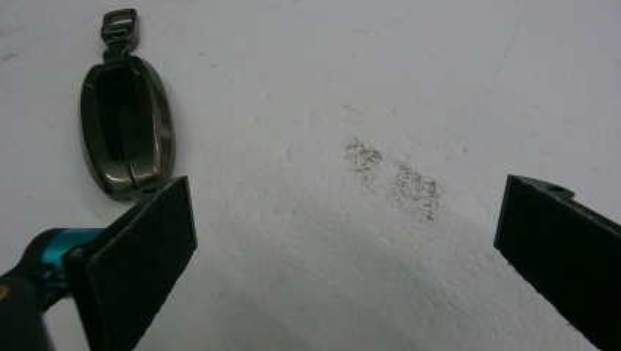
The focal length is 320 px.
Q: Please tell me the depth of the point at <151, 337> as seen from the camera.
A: The camera's distance to the point at <151, 337> comes out to 11.1 cm.
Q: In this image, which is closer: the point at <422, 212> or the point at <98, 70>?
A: Of the point at <422, 212> and the point at <98, 70>, the shallower in depth is the point at <422, 212>.
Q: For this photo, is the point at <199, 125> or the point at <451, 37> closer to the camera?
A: Of the point at <199, 125> and the point at <451, 37>, the camera is closer to the point at <199, 125>.
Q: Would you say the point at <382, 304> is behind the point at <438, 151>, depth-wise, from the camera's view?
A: nope
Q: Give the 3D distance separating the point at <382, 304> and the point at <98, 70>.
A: The distance of the point at <382, 304> from the point at <98, 70> is about 17.4 cm.
